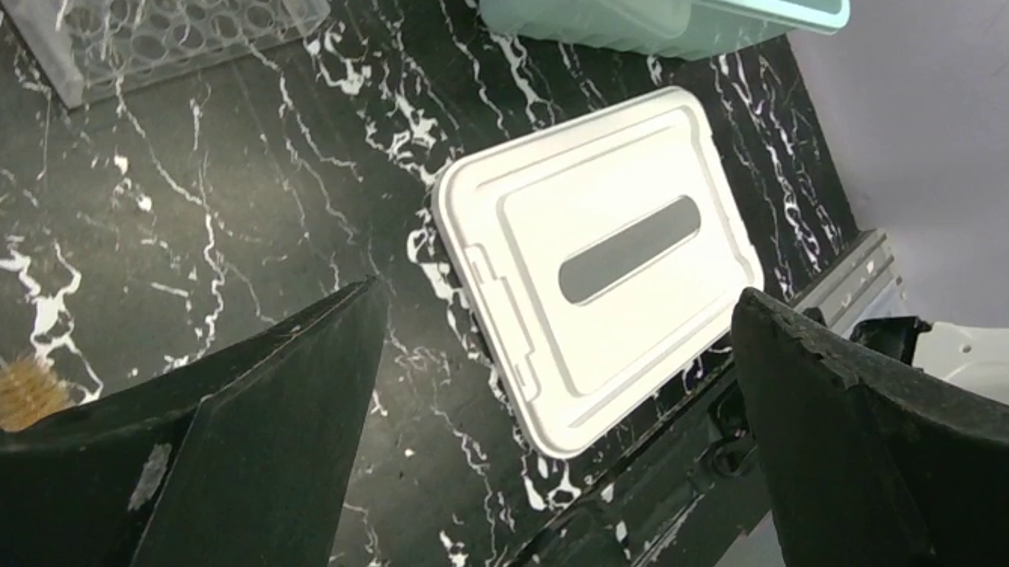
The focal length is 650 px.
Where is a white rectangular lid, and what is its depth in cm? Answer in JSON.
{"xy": [604, 254], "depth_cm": 48.8}
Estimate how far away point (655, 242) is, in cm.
52.5
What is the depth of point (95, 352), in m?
0.298
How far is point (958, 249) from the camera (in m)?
0.734
